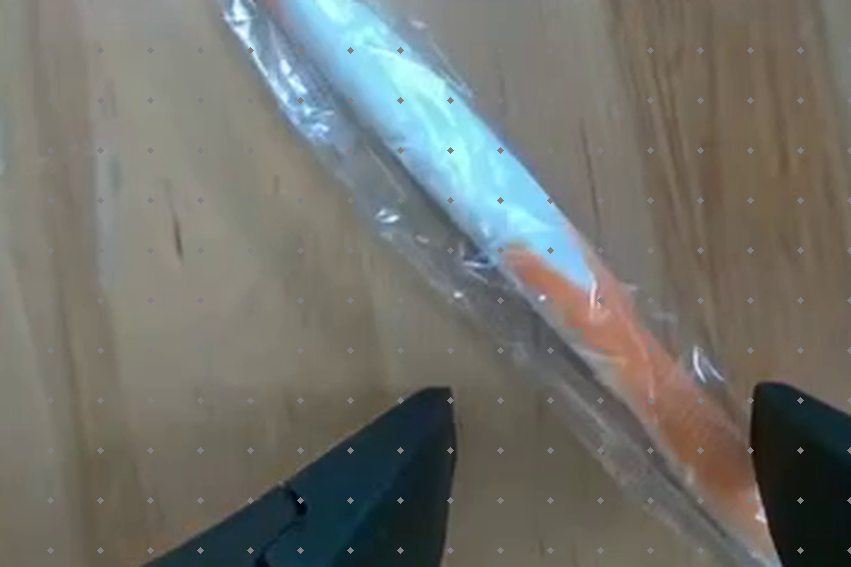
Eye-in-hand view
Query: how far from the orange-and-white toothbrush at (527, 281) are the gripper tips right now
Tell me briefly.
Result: 2.3 cm.
